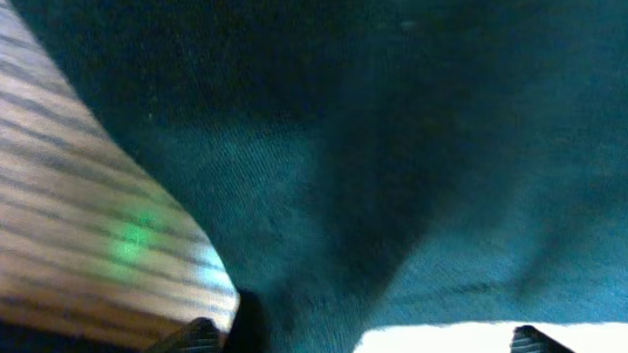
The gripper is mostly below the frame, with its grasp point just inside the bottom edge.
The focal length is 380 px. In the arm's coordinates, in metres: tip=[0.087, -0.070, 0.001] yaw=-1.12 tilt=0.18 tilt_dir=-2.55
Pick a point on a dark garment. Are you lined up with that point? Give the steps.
Dark garment: pixel (443, 157)
Going straight down, the gripper lands at: (361, 322)
Error right in the image: about 0.018 m
Error up in the image: about 0.044 m
Image right, in the arm's axes = (cos(yaw), sin(yaw)) = (cos(-1.12), sin(-1.12)) = (0.436, -0.900)
Image up, in the arm's axes = (-sin(yaw), cos(yaw)) = (0.900, 0.436)
Move = error right * image right + error up * image up = 0.018 * (0.436, -0.900) + 0.044 * (0.900, 0.436) = (0.047, 0.003) m
Goal = tip + move = (0.087, -0.070) + (0.047, 0.003) = (0.134, -0.067) m
Distance to move = sqrt(0.047^2 + 0.003^2) = 0.047 m
Lined up (within 0.02 m)? 0.047 >= 0.02, so no
